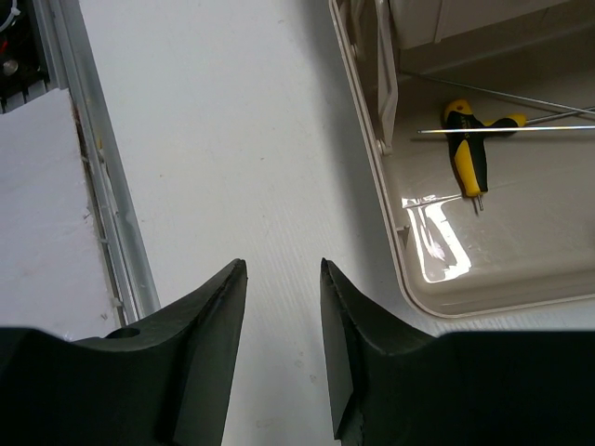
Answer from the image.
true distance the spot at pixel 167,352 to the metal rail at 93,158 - 38.2 centimetres.
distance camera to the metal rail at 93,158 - 37.8 centimetres.
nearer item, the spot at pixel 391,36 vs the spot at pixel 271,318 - The spot at pixel 391,36.
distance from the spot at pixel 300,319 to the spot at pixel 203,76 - 25.6 centimetres.
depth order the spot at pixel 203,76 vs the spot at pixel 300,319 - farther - The spot at pixel 203,76.
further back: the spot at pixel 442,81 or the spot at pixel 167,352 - The spot at pixel 442,81.
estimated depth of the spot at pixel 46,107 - 39.9 centimetres.
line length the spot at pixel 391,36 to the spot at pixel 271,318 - 21.8 centimetres.
